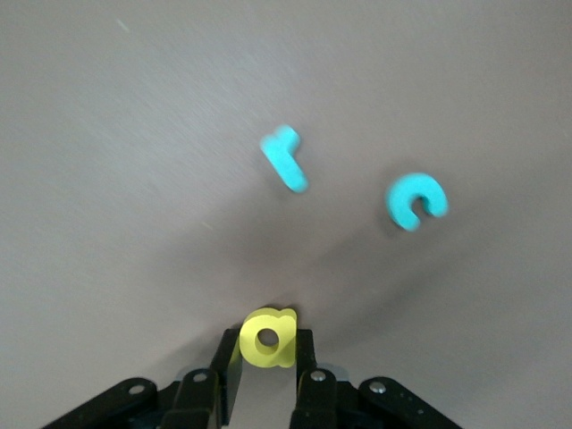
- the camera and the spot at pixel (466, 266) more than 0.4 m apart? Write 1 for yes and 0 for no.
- 0
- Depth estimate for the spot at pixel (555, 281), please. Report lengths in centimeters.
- Close to 16.6 cm.
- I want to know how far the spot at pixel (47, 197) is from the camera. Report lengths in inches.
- Somewhere near 6.0 in.
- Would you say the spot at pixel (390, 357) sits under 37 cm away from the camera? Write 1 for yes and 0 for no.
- 1
